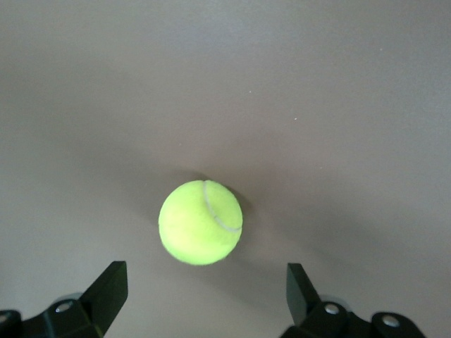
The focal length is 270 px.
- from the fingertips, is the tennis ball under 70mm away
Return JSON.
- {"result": true}
